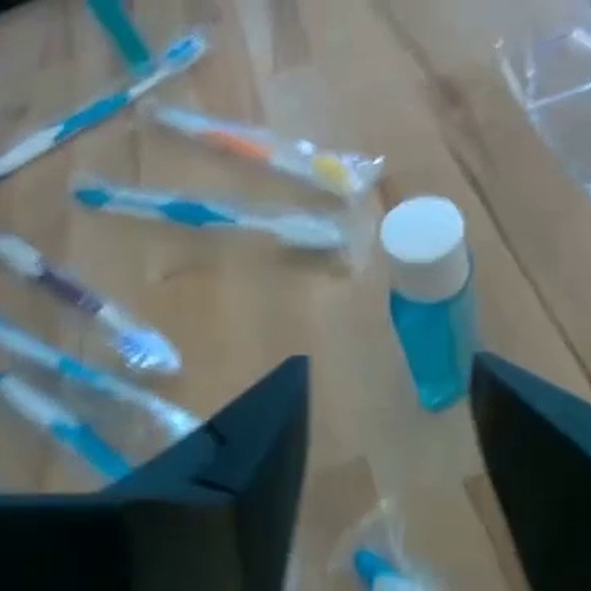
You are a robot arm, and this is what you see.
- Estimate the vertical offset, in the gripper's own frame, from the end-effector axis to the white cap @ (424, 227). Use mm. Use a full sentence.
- In the end effector's frame, the vertical correction needed to align with the white cap @ (424, 227) is 22 mm up.
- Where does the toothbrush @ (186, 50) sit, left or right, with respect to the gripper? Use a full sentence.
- In the photo, the toothbrush @ (186, 50) is found to the left of the gripper.
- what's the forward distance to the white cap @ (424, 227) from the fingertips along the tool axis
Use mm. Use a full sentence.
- The axial distance from the jaws to the white cap @ (424, 227) is 41 mm.
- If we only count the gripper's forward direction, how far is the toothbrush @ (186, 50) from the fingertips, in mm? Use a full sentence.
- Looking down the gripper's axis, the fingertips are behind the toothbrush @ (186, 50) by 322 mm.
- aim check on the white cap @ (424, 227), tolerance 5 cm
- Yes
